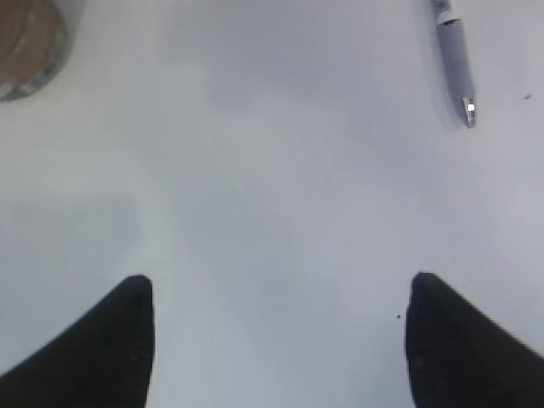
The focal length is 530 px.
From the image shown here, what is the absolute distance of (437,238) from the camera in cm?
28.2

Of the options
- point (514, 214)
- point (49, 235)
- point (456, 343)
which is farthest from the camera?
point (514, 214)

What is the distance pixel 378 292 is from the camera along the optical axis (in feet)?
0.915

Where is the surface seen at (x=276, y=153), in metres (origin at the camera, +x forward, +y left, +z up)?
(0.271, -0.003, 0.026)

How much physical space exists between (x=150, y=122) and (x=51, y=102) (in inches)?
1.88

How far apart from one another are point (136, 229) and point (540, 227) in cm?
21.0

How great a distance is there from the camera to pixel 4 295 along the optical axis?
260 mm

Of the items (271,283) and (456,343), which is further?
(271,283)

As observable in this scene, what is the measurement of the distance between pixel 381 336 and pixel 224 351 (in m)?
0.080

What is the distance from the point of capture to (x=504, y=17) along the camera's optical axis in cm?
28.2

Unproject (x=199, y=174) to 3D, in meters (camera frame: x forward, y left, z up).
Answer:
(0.268, 0.036, 0.015)

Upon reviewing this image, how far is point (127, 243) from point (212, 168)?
0.055 metres

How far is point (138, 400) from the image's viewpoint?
11.1 cm

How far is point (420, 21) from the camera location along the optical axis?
0.277 metres

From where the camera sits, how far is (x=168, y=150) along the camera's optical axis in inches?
10.46

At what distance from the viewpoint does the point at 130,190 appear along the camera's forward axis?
0.867 feet

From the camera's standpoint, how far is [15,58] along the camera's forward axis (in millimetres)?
208

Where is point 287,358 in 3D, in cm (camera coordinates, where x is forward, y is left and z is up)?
(27.5, -0.8, -7.7)

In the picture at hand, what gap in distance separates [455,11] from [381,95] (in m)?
0.056

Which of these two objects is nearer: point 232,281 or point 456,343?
point 456,343

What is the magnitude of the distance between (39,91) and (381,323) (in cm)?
20.6

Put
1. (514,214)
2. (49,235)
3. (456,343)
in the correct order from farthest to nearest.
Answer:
(514,214) > (49,235) > (456,343)

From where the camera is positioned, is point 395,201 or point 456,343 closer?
point 456,343
